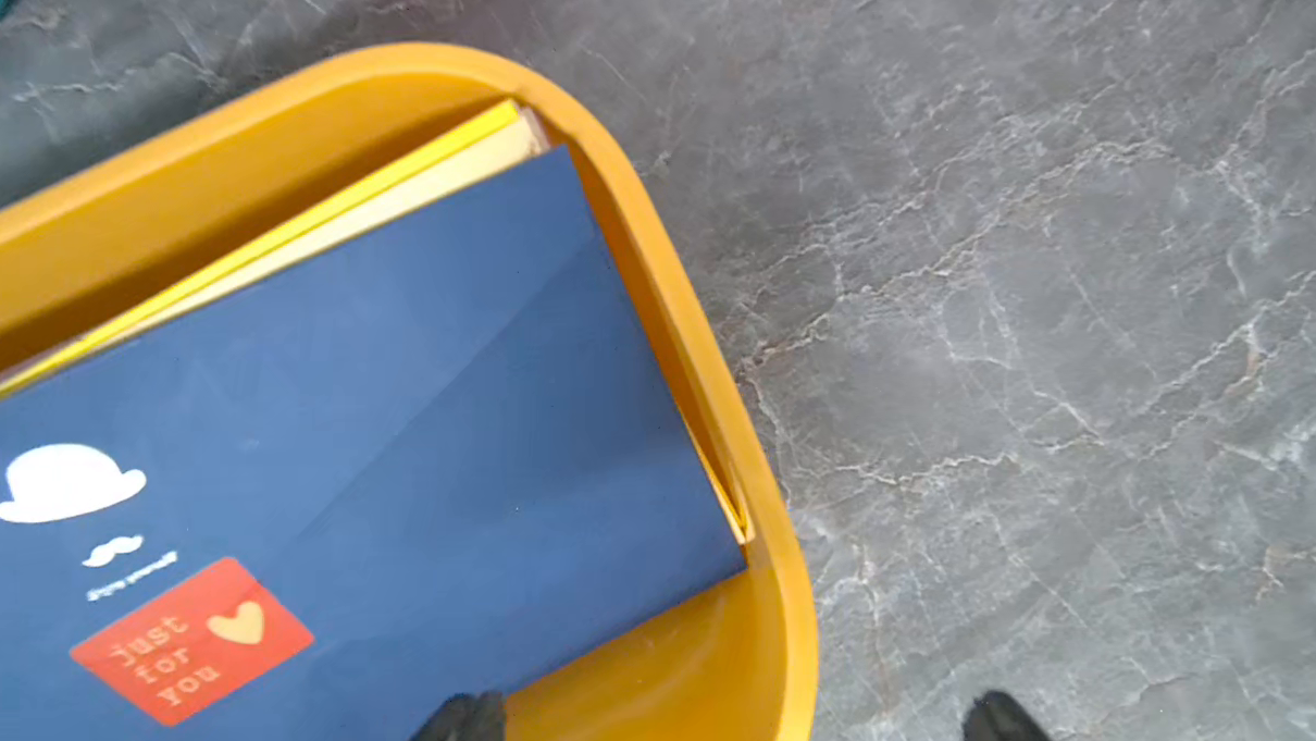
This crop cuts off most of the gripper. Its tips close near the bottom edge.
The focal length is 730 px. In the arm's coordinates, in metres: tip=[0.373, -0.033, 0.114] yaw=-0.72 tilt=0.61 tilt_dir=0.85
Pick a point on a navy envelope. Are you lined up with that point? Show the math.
Navy envelope: at (339, 412)
Going straight down, the gripper lands at: (734, 584)
Error right in the image ≈ -0.078 m
Error up in the image ≈ 0.039 m
Image right, in the arm's axes = (cos(yaw), sin(yaw)) = (cos(-0.72), sin(-0.72)) = (0.752, -0.659)
Image up, in the arm's axes = (-sin(yaw), cos(yaw)) = (0.659, 0.752)
Move = error right × image right + error up × image up = -0.078 × (0.752, -0.659) + 0.039 × (0.659, 0.752) = (-0.033, 0.081) m
Target = tip + move = (0.373, -0.033) + (-0.033, 0.081) = (0.340, 0.048) m
Distance to move = √((-0.033)² + 0.081²) = 0.087 m
Lined up (within 0.02 m)? 0.087 ≥ 0.02, so no
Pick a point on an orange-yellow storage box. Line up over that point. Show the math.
Orange-yellow storage box: at (780, 547)
Going straight down, the gripper lands at: (734, 584)
Error right in the image ≈ 0.008 m
Error up in the image ≈ 0.016 m
Image right, in the arm's axes = (cos(yaw), sin(yaw)) = (cos(-0.72), sin(-0.72)) = (0.752, -0.659)
Image up, in the arm's axes = (-sin(yaw), cos(yaw)) = (0.659, 0.752)
Move = error right × image right + error up × image up = 0.008 × (0.752, -0.659) + 0.016 × (0.659, 0.752) = (0.017, 0.007) m
Target = tip + move = (0.373, -0.033) + (0.017, 0.007) = (0.390, -0.026) m
Distance to move = √(0.017² + 0.007²) = 0.018 m
Already lined up (within 0.02 m)? 0.018 < 0.02, so yes
